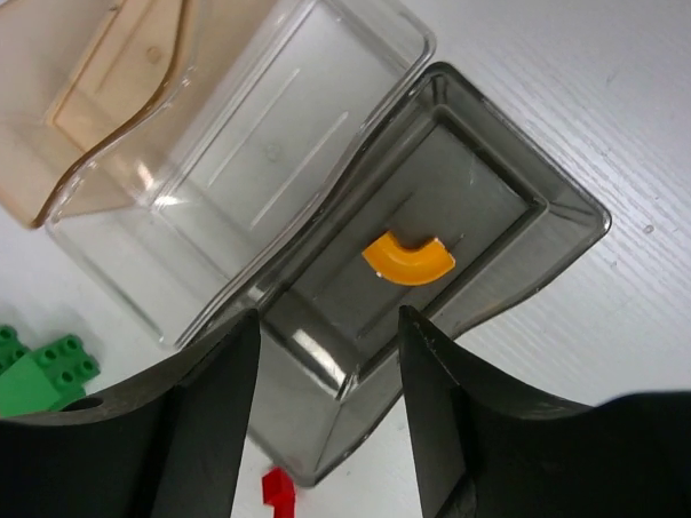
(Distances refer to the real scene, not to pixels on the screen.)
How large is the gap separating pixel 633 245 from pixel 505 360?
8.0 centimetres

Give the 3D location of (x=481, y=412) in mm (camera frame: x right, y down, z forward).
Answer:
(19, 22, 63)

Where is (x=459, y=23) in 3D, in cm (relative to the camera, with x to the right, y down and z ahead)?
(5.1, -10.6, 20.3)

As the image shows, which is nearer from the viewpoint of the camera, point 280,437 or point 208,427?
point 208,427

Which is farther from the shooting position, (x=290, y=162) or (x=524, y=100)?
(x=290, y=162)

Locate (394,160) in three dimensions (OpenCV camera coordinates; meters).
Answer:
(0.024, -0.048, 0.220)

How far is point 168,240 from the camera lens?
255 mm

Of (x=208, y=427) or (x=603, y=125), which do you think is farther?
(x=603, y=125)

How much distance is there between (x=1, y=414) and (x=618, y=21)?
0.381 metres

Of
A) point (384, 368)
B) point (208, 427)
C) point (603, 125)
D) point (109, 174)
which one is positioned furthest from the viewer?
point (109, 174)

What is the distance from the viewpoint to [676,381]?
0.698 feet

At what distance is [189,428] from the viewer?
0.260ft

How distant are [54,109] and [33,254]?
90mm

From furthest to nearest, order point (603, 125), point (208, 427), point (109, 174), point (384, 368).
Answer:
point (109, 174) → point (384, 368) → point (603, 125) → point (208, 427)

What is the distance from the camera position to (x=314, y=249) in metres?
0.237

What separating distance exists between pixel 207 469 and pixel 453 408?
52 millimetres

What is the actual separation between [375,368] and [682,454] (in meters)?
0.217

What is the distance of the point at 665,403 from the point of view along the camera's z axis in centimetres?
3.3

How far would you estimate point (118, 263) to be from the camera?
0.870ft

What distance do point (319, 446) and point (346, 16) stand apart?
7.76 inches

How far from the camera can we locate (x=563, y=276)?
0.704 feet

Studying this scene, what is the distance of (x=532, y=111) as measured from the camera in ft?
0.667

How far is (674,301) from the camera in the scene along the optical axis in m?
0.206
